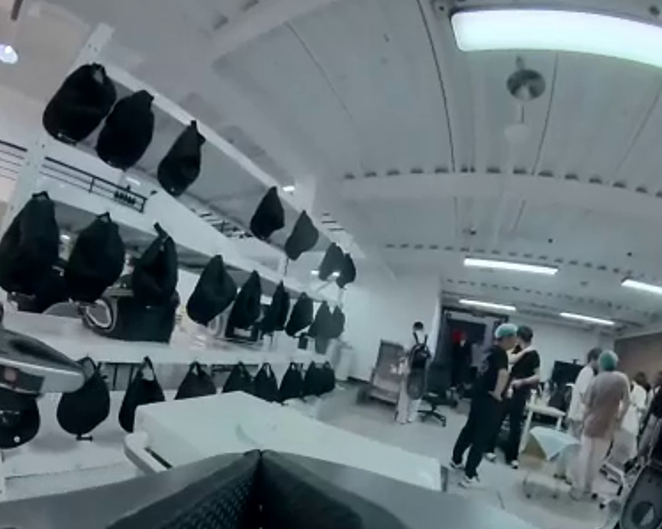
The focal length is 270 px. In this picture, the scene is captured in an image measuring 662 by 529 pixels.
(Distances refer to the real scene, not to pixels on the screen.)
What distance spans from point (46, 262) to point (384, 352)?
561.7 cm

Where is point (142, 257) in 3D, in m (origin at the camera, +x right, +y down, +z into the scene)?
(-0.567, -0.045, 0.696)

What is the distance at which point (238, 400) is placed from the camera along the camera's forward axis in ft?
1.450

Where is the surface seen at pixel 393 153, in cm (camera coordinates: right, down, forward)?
(61.0, -105.7, 259.2)

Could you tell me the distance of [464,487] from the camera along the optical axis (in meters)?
2.091

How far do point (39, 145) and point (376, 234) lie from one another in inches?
168.14

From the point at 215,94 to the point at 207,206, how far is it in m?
0.873

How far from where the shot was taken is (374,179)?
3002mm

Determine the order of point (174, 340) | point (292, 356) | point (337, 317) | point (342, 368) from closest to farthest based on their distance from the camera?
1. point (174, 340)
2. point (292, 356)
3. point (337, 317)
4. point (342, 368)

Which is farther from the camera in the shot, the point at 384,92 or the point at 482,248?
the point at 482,248

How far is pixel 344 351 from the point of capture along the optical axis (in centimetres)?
531.3

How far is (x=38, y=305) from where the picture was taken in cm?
95.3

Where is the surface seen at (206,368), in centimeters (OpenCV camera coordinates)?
(-47.6, 39.7, 89.8)

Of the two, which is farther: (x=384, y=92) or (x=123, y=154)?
(x=384, y=92)

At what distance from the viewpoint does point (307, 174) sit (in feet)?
8.725

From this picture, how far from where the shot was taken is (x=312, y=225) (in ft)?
4.891

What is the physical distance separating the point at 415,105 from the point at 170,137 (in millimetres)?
1774

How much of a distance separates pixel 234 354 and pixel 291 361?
0.486 m

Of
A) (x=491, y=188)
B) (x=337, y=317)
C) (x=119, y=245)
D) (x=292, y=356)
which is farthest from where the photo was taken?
(x=491, y=188)

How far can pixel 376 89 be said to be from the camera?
6.251 ft

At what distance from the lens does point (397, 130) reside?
2.284 metres

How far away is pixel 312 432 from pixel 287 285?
43.09 inches

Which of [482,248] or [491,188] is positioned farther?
[482,248]
